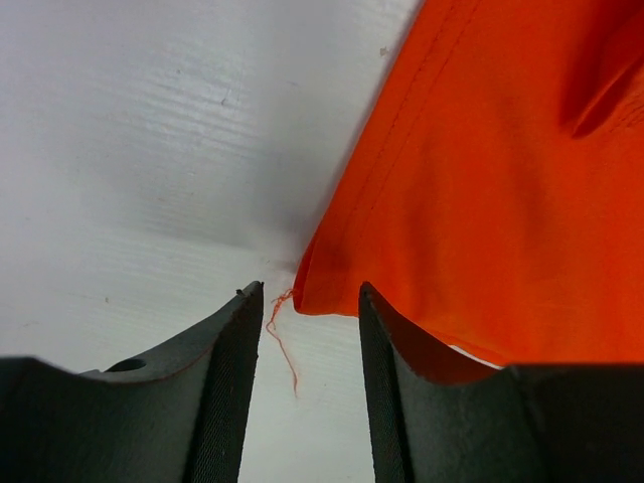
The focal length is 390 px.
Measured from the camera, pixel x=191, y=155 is 14.4 cm away.
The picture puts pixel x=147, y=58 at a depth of 12.6 cm.
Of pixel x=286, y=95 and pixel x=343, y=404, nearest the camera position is pixel x=286, y=95.
